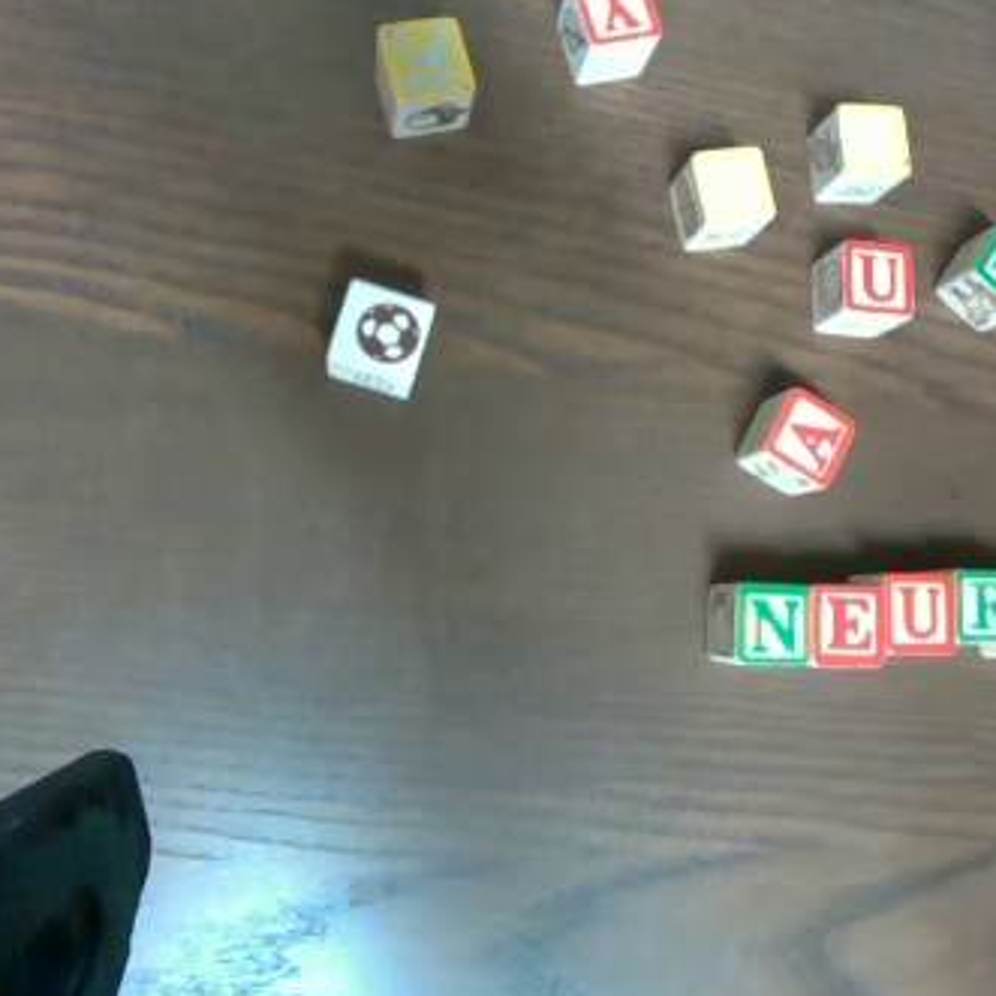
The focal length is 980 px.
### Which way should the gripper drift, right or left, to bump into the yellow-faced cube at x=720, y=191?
Right.

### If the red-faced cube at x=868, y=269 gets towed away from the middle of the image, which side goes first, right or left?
Right.

